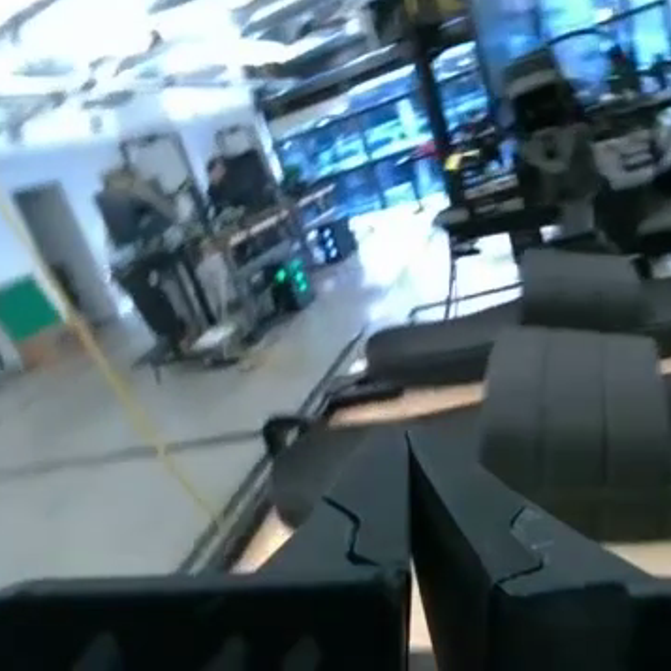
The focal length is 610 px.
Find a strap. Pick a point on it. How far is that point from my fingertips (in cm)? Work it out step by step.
Where the fingertips would meet: pixel (405, 445), depth ≈ 11.0 cm
Strap: pixel (583, 294), depth ≈ 39.2 cm
Forward = object depth - fingertip depth = 39.2 - 11.0 = 28.2 cm
Right of the fingertips ≈ 14.1 cm
Down from the fingertips ≈ -4.8 cm
Total distance = √(forward² + right² + down²) = √(28.2² + 14.1² + (-4.8)²) = 31.9 cm
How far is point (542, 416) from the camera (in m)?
0.252
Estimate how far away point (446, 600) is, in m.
0.078
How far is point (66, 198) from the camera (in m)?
4.640
